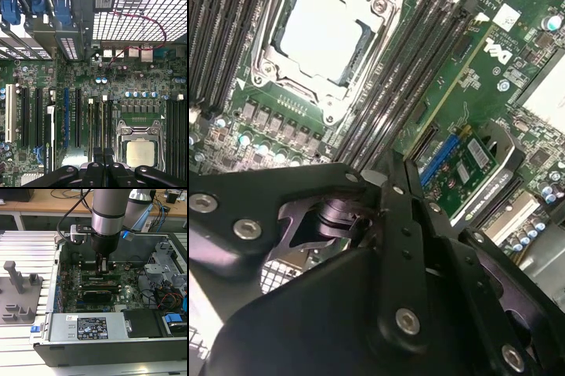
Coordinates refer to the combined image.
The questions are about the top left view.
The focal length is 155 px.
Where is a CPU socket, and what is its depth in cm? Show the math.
Position in the image: (139, 152)
Edges: (115, 144), (162, 145)
Span in the image = √((162 - 115)² + (145 - 144)²) = 47 px
Actual span ≈ 7.4 cm
Depth = focal length · actual span / span in the image = 155 · 7.4 / 47 = 24.4 cm
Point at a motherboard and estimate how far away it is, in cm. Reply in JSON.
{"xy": [132, 83], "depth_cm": 24.5}
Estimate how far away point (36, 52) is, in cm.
19.9
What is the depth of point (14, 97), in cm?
23.1
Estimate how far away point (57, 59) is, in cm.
17.0
